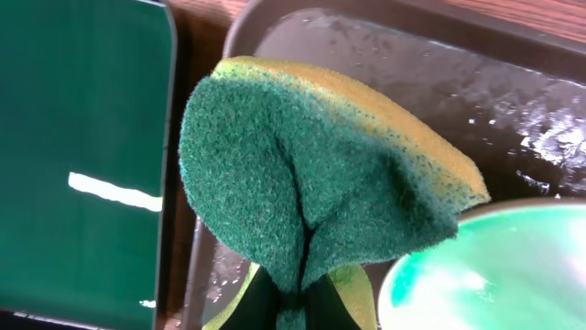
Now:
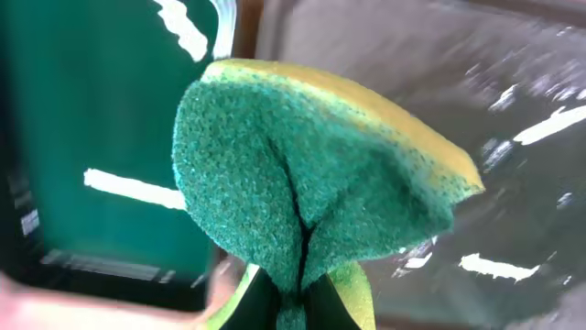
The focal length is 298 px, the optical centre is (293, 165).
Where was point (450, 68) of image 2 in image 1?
[451, 115]
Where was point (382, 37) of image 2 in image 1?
[372, 74]
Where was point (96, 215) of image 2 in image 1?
[31, 255]
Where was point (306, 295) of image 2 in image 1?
on the gripper
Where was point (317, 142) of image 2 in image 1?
moved
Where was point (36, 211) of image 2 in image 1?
out of view
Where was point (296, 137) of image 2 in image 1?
moved
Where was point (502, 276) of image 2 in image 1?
out of view
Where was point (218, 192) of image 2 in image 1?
moved
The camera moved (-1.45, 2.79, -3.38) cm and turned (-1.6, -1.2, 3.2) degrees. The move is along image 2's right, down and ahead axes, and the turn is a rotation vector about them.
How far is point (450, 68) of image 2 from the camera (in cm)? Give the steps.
In image 1: (451, 115)
Lens distortion: small
Corrected for the turn = (451, 115) rotated by (1.6, 1.2, -3.2) degrees = (457, 97)
Parallax in y = 97 - 68 = 29 px
Pixels from centre = 97 - 165 = -68 px
Depth = (focal length * move down - pixels from centre * move ahead) / parallax = (298 * 2.79 - (-68) * (-3.38)) / 29 = (831.42 - 229.84) / 29 = 601.58 / 29 = 20.7 cm
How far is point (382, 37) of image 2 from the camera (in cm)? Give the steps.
In image 1: (372, 74)
Lens distortion: small
Corrected for the turn = (372, 74) rotated by (1.6, 1.2, -3.2) degrees = (374, 60)
Parallax in y = 60 - 37 = 23 px
Pixels from centre = 60 - 165 = -105 px
Depth = (focal length * move down - pixels from centre * move ahead) / parallax = (298 * 2.79 - (-105) * (-3.38)) / 23 = (831.42 - 354.9) / 23 = 476.52 / 23 = 20.7 cm
